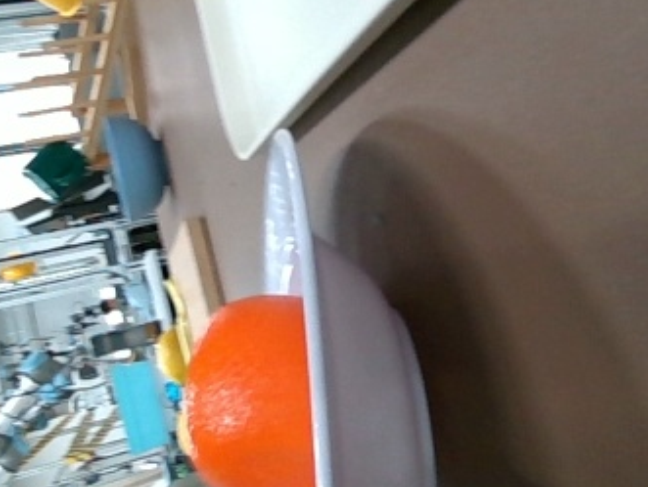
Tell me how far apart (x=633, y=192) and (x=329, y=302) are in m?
0.076

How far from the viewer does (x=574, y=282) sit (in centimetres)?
15.1

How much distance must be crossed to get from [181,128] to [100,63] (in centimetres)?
32.6

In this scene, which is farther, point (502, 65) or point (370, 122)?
point (370, 122)

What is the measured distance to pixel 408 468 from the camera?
0.172 meters

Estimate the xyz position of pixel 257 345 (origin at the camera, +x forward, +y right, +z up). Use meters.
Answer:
(0.208, -0.018, -0.028)

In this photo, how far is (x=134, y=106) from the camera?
1.056m

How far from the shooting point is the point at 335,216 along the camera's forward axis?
291 mm

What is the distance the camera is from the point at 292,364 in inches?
7.89

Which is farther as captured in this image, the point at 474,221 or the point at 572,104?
the point at 474,221

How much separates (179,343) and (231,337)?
88.4 centimetres

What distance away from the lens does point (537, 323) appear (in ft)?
0.550

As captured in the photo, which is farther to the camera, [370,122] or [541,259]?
[370,122]

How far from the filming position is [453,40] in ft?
0.589

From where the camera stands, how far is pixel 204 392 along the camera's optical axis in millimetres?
213

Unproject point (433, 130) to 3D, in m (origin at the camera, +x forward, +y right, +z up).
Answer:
(0.200, 0.029, 0.030)

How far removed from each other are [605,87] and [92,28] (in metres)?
0.986

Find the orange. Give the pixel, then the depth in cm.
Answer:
[255,401], 20.1 cm
